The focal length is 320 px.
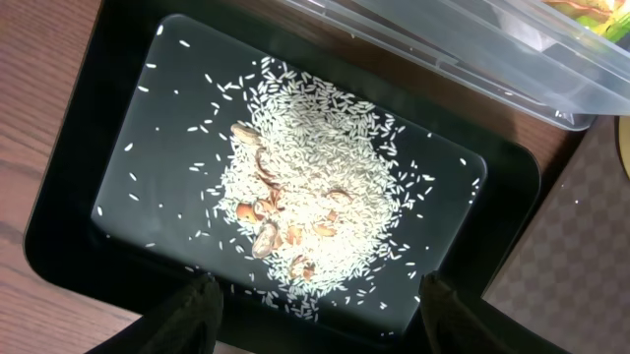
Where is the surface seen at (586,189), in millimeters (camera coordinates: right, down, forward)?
(204, 9, 240)

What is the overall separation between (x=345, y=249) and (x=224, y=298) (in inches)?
3.75

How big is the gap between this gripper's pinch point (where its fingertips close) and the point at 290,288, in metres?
0.15

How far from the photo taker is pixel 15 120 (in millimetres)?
206

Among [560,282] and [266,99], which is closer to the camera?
[266,99]

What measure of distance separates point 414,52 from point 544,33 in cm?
7.2

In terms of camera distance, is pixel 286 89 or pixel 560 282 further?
pixel 560 282

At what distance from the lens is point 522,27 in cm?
17.6

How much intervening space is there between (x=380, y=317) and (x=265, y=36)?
8.53 inches

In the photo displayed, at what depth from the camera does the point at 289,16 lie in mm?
206

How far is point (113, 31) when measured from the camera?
0.566ft

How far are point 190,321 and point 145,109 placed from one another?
17.1cm

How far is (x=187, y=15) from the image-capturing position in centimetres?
19.8

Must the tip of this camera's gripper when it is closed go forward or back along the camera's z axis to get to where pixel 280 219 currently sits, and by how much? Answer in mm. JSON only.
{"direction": "forward", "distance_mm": 128}

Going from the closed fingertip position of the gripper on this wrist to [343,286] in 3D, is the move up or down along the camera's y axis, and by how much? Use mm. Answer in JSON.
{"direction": "down", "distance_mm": 48}

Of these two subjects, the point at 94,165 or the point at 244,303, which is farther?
the point at 244,303

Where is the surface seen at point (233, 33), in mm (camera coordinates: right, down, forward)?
(-53, -91, 200)

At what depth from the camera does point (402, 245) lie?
23.7cm

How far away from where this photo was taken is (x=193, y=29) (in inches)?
7.91

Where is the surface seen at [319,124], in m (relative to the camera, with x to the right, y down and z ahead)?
(0.001, -0.036, 0.216)

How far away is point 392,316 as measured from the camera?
9.73 inches

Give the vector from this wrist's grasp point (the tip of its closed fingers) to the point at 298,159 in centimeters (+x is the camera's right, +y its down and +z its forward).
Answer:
(-1.2, -4.6, 12.2)

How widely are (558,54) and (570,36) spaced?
0.050 ft

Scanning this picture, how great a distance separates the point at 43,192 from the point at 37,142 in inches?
2.27

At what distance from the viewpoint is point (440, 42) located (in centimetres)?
20.6
